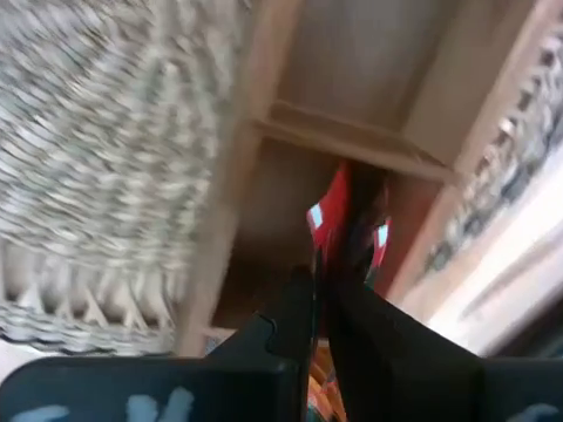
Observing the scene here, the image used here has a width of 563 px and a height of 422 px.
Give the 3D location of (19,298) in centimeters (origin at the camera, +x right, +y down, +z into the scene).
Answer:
(-12.4, 4.1, 17.8)

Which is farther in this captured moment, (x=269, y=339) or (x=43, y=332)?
(x=43, y=332)

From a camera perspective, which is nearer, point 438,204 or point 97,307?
point 438,204

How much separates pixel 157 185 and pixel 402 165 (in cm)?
10.0

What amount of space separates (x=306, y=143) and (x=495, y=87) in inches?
2.28

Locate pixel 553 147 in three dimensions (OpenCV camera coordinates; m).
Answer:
(0.131, -0.031, 0.183)

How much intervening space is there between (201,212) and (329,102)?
7.3cm

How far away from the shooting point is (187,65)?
142 mm

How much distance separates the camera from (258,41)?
96 mm

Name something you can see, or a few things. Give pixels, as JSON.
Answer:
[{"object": "red tea sachet", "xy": [341, 229]}]

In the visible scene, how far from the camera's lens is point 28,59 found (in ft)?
0.44

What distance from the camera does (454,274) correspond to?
0.21 metres

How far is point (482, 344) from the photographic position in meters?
0.24

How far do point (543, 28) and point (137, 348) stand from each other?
21.8 centimetres

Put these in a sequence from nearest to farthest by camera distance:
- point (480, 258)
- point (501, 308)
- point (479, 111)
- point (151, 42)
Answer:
point (479, 111) → point (151, 42) → point (480, 258) → point (501, 308)

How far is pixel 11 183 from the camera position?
153mm

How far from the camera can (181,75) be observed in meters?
0.14

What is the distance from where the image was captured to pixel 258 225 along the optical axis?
0.555 ft
